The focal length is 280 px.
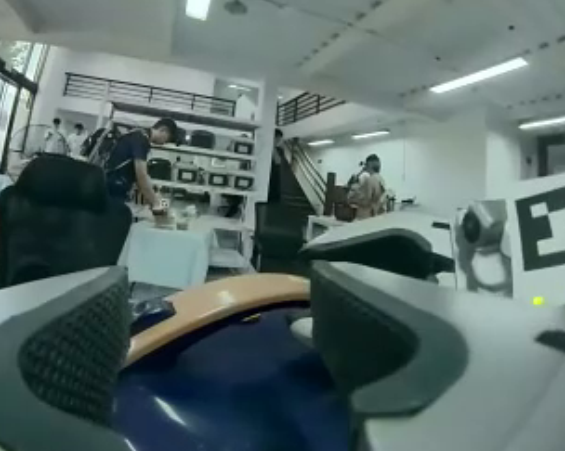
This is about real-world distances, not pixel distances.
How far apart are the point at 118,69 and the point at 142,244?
13.885ft

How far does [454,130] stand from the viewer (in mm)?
4260

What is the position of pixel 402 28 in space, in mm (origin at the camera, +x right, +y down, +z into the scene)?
(1304, -1850, 2302)

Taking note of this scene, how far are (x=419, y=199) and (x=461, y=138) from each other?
1.258m

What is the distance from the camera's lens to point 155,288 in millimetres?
2379

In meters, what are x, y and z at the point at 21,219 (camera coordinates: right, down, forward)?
(-0.903, 0.048, 0.754)

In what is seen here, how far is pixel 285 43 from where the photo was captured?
2.833 metres

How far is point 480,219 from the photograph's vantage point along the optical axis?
0.168m

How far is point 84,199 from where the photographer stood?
0.847 meters

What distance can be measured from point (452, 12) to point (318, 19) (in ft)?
4.224

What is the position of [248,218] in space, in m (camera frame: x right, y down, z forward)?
(-0.407, -0.081, 3.410)

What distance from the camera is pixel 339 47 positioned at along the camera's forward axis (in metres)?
2.641

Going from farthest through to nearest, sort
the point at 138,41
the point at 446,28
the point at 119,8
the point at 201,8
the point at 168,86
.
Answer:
the point at 168,86 → the point at 138,41 → the point at 446,28 → the point at 119,8 → the point at 201,8

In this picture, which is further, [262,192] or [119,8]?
[262,192]

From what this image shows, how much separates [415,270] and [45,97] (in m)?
6.130

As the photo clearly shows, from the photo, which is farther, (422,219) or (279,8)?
(279,8)

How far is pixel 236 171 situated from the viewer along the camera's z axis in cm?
311.5

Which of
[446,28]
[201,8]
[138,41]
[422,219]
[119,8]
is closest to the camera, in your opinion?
[422,219]

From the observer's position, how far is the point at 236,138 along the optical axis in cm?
310.5

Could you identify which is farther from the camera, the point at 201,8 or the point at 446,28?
the point at 446,28

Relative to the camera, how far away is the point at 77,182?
819mm

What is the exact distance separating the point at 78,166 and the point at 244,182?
239.4 centimetres

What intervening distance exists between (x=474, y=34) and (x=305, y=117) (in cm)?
328.5
